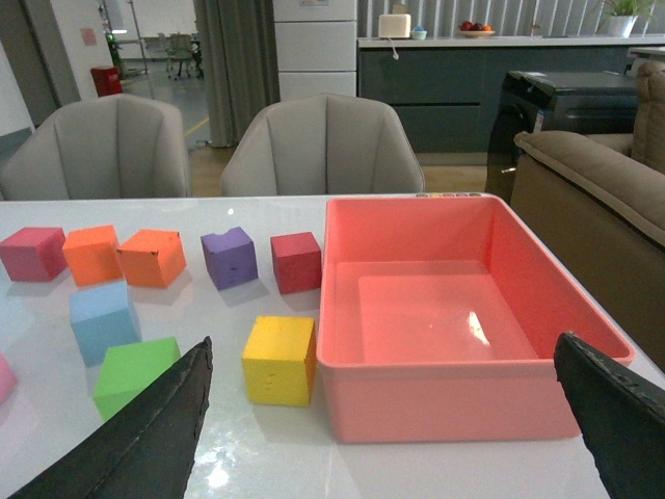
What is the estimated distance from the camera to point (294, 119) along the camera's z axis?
1.050 m

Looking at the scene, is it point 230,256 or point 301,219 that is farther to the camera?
point 301,219

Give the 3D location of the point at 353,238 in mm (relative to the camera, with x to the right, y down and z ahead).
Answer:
(31, -24, 618)

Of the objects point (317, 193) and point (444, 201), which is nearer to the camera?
point (444, 201)

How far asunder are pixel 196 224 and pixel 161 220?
77mm

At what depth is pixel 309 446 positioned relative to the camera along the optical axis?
0.371m

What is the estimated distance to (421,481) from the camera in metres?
0.340

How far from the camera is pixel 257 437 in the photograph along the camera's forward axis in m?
0.379

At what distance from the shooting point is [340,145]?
1.060m

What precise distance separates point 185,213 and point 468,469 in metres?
0.674

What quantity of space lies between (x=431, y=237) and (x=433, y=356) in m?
0.208

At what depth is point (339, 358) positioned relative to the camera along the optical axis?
0.461 m

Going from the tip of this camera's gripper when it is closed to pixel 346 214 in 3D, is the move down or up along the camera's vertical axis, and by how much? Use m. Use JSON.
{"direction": "up", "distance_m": 0.080}

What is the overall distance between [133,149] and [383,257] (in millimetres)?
802

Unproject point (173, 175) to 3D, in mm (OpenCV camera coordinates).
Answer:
(-395, -196, 1019)

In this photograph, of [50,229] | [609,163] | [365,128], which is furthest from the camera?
[609,163]

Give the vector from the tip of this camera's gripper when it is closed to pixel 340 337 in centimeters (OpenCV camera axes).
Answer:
(0.1, 7.6, 39.2)

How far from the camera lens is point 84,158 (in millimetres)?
1099

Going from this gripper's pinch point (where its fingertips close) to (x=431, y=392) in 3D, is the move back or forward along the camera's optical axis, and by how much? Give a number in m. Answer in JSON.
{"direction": "forward", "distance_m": 0.225}

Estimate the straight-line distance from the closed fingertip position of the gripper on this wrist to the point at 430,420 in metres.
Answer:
0.283

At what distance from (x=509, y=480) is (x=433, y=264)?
33.2 cm

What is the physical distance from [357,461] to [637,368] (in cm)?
32.1

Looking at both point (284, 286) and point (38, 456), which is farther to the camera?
point (284, 286)

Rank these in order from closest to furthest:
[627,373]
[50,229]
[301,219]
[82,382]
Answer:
1. [627,373]
2. [82,382]
3. [50,229]
4. [301,219]

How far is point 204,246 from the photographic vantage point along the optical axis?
0.580 metres

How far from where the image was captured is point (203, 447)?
1.219 feet

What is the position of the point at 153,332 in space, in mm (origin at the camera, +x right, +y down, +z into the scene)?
(-222, 96, 508)
